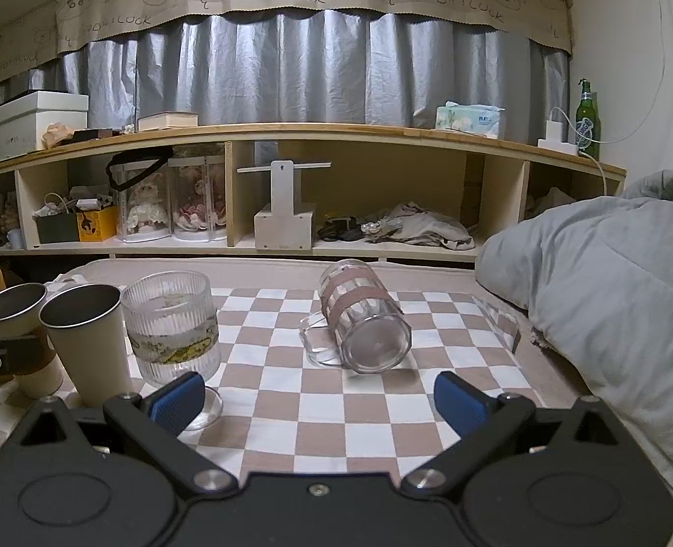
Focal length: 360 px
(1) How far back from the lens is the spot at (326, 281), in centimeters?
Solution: Roughly 41.7 centimeters from the viewpoint.
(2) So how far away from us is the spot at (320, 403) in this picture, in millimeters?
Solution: It's roughly 311 millimeters from the lens.
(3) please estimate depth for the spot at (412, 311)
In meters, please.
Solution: It's about 0.469 meters away.
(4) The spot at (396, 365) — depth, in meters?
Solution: About 0.354 meters from the camera.
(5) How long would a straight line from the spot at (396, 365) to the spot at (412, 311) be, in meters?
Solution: Straight line: 0.129 meters.
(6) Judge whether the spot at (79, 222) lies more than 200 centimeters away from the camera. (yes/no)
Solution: no
